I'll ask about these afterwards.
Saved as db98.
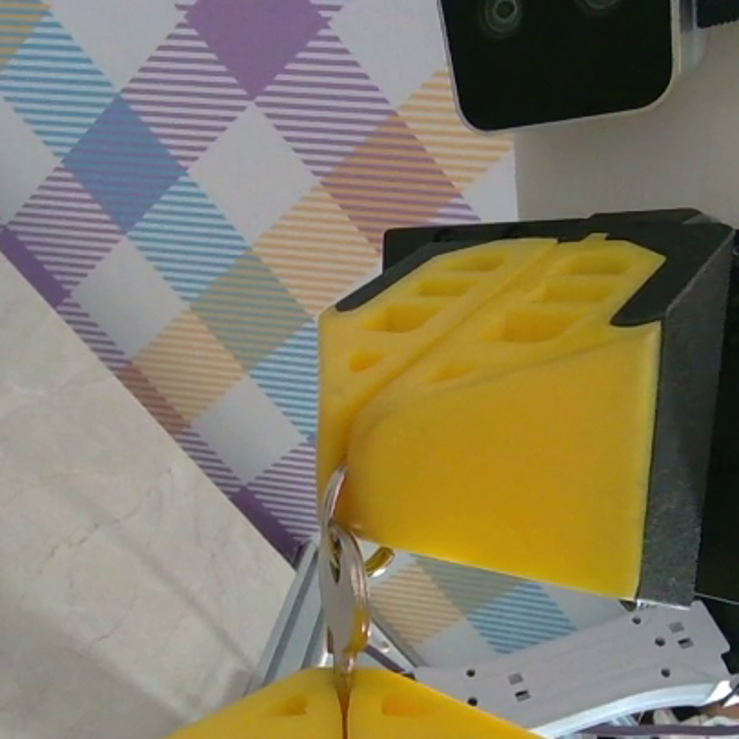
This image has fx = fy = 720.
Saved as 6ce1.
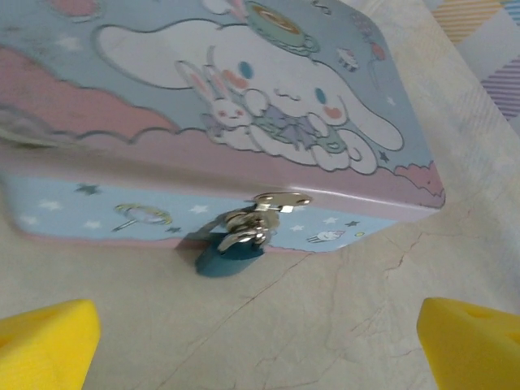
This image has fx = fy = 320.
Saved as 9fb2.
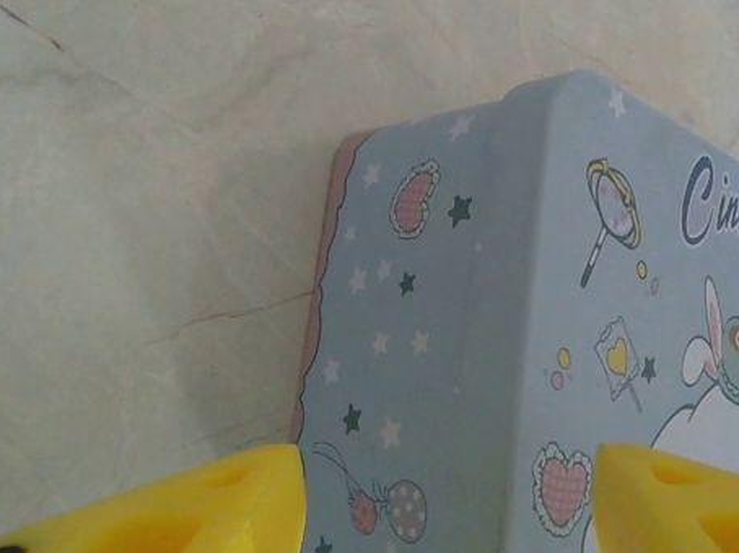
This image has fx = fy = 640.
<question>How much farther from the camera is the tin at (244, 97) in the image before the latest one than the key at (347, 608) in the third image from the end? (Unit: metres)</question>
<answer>0.028 metres.</answer>
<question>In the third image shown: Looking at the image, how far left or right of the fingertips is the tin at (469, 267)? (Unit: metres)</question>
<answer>0.004 metres to the right.</answer>
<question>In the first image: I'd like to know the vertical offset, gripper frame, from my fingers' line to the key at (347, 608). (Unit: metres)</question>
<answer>0.021 metres up.</answer>
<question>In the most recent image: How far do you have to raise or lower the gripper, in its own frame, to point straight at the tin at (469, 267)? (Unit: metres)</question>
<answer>0.013 metres up.</answer>
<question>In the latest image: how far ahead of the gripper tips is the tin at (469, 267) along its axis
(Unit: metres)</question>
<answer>0.039 metres.</answer>
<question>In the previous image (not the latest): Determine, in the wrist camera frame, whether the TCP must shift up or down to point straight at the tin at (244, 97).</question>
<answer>Up.</answer>
